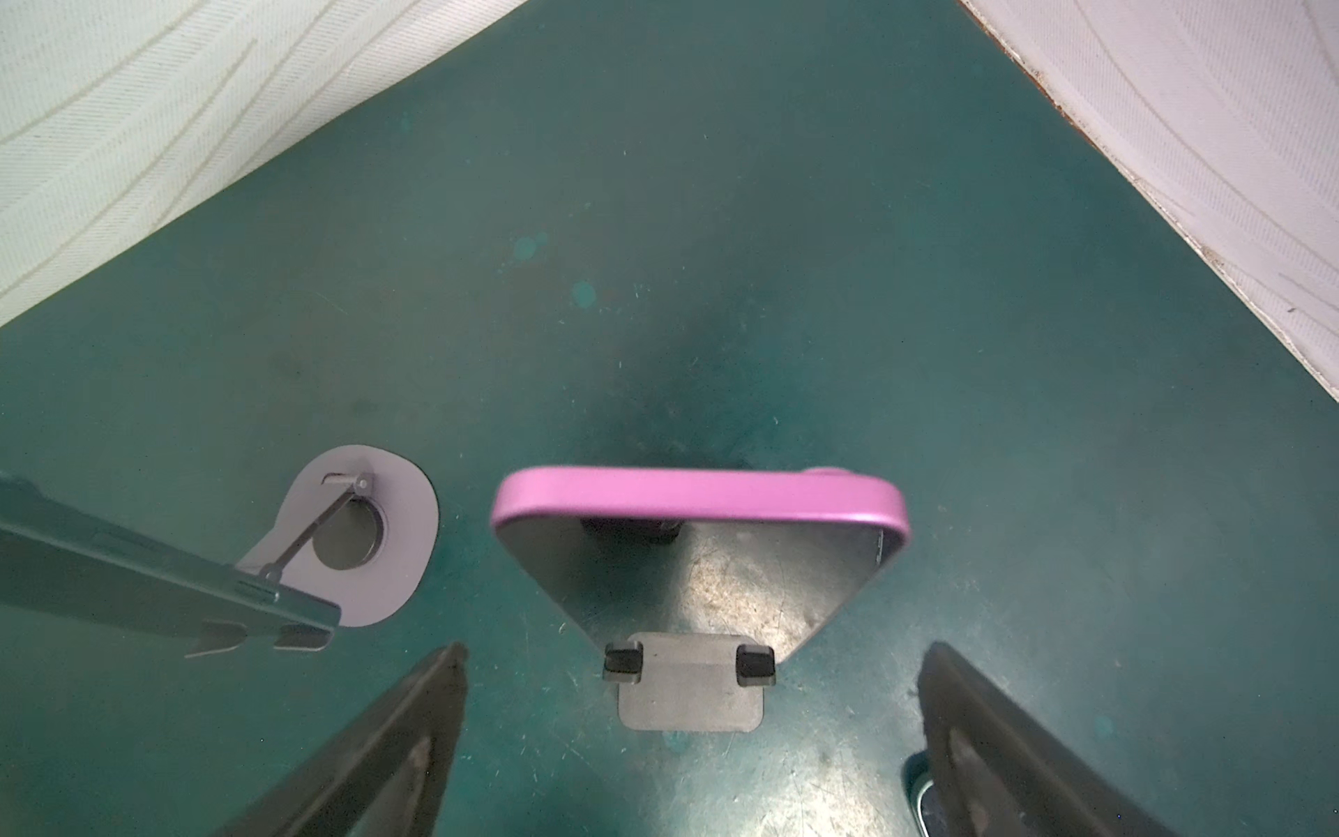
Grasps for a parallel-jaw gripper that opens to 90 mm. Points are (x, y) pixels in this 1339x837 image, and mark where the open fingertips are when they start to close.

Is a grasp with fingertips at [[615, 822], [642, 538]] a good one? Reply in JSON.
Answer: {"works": false, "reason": "finger_hits_object"}

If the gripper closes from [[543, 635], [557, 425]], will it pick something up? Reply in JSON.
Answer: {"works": true}

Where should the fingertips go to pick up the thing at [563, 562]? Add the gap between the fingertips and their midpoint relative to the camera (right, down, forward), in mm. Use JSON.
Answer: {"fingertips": [[697, 420], [697, 640]], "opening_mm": 43, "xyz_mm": [1, 24, 101]}

